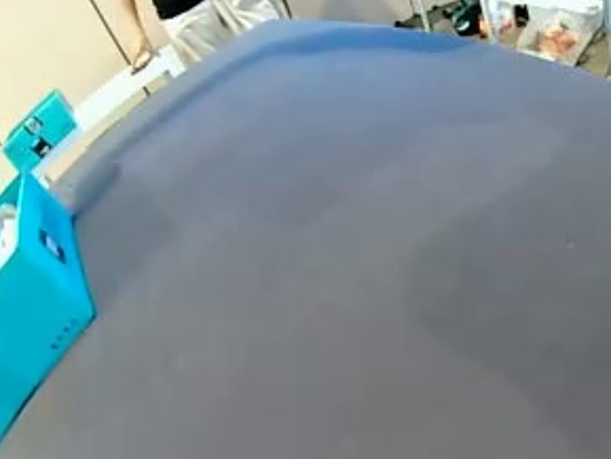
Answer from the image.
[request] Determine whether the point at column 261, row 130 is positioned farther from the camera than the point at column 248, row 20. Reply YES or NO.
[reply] NO
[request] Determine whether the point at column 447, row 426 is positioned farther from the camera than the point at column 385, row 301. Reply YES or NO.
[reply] NO
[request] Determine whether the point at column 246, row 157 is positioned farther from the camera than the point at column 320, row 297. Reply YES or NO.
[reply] YES
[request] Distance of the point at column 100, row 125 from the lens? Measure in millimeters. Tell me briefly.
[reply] Its depth is about 1776 mm.
